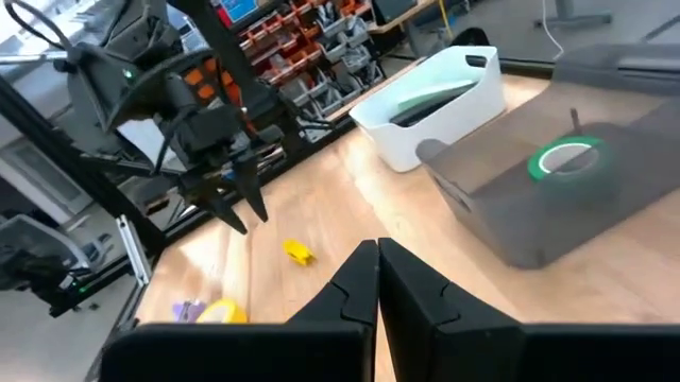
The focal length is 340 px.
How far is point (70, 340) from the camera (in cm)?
255.5
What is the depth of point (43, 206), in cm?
390.1
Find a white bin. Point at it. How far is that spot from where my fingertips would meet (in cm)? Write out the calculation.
Where the fingertips would meet: pixel (374, 250), depth ≈ 10.9 cm
White bin: pixel (469, 111), depth ≈ 44.7 cm
Ahead = object depth − fingertip depth = 44.7 − 10.9 = 33.8 cm
Right of the fingertips ≈ 15.7 cm
Down from the fingertips ≈ -12.4 cm
Total distance = √(ahead² + right² + down²) = √(33.8² + 15.7² + (-12.4)²) = 39.3 cm
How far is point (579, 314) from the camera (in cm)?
22.2
